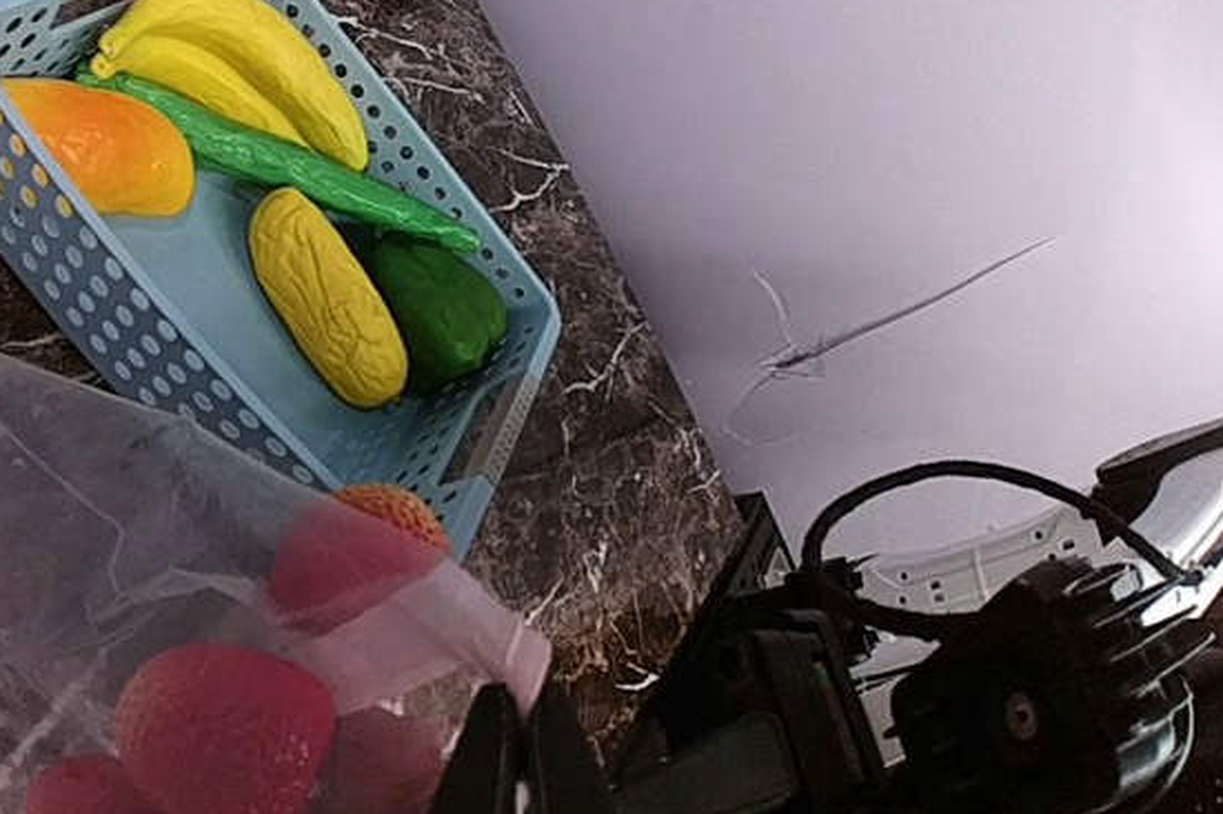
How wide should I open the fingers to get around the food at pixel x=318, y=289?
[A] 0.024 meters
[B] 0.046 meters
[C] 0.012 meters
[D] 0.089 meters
B

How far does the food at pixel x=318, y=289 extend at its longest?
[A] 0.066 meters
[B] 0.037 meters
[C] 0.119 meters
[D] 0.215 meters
C

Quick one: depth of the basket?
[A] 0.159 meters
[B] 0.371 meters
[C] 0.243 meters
C

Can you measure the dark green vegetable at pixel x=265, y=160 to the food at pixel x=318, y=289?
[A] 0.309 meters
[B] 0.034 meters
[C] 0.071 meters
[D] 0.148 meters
C

